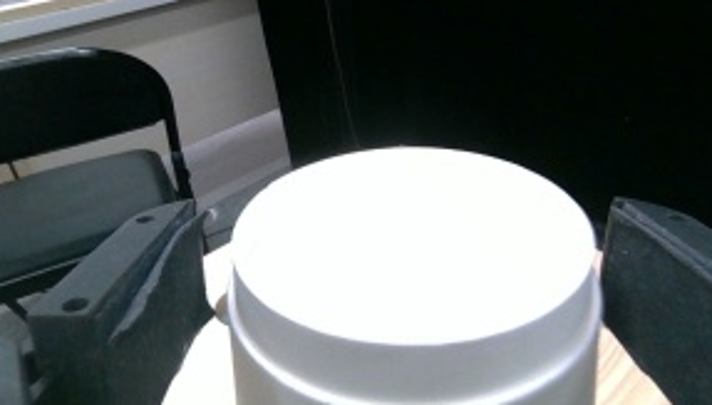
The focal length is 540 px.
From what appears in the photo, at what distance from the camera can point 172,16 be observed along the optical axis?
4.885ft

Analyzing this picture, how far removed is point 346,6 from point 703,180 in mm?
894

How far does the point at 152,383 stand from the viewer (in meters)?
0.078

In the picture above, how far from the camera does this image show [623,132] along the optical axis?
939mm

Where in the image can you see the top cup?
(410, 309)

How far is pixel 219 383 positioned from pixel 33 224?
0.819 metres

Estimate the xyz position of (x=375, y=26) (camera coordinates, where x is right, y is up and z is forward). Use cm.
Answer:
(4.9, 43.8, 133.4)

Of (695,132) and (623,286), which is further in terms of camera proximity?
(695,132)

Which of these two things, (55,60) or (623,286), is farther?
(55,60)

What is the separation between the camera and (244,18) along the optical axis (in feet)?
5.376

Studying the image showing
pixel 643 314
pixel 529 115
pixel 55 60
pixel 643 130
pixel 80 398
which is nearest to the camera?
pixel 80 398

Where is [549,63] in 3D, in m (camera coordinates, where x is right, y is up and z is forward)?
(0.360, 0.259, 1.002)

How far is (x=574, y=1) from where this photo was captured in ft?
3.033

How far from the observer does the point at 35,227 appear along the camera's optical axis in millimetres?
1008

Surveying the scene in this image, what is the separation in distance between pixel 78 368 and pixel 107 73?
33.27 inches

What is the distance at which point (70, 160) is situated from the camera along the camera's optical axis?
1.421 m

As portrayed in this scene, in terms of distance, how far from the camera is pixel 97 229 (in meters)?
0.990

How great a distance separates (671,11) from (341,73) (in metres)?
0.812
